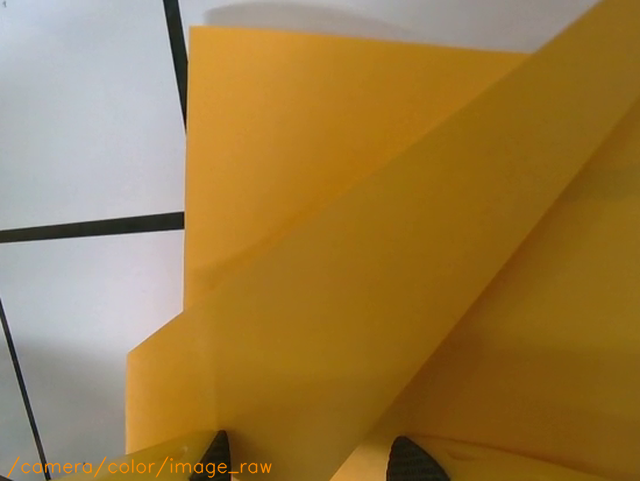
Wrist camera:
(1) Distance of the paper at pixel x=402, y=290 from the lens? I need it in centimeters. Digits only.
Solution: 7.3
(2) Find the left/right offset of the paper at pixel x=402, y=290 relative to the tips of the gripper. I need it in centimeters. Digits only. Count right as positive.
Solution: 1.3
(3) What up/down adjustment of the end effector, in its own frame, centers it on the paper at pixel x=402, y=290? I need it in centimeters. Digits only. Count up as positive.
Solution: 3.9
